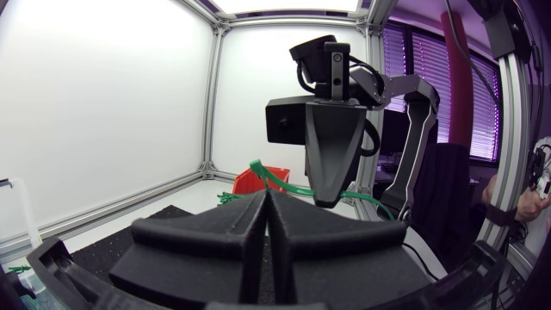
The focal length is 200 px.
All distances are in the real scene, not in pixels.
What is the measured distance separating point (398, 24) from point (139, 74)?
118.55 inches

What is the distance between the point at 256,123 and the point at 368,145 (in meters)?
0.486

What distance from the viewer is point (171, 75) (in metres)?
0.651

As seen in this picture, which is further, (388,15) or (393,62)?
(393,62)

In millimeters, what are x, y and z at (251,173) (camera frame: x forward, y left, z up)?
(697, 57, -119)

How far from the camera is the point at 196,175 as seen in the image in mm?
826

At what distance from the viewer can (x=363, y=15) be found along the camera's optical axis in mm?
623

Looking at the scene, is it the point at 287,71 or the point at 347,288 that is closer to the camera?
the point at 347,288

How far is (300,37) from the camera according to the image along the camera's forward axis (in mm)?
765

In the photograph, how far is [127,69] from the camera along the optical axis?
0.455 metres

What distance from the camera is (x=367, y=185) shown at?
71.2 centimetres

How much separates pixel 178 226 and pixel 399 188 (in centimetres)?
45.0

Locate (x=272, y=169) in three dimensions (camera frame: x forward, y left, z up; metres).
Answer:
(0.745, -0.019, -0.110)

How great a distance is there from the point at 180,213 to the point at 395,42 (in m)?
2.920

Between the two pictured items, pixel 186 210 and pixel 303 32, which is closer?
pixel 186 210

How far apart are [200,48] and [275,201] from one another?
0.881 meters

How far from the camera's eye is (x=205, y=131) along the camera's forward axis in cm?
89.8

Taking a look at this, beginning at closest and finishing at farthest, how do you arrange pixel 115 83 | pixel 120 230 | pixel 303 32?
pixel 120 230
pixel 115 83
pixel 303 32

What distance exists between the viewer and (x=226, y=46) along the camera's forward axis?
867 mm

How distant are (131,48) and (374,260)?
0.681 meters

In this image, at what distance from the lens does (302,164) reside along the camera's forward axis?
2.694 feet

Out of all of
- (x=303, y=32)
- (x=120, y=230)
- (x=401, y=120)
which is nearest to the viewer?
(x=120, y=230)

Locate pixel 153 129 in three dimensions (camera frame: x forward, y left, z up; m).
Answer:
(0.608, 0.403, 0.039)
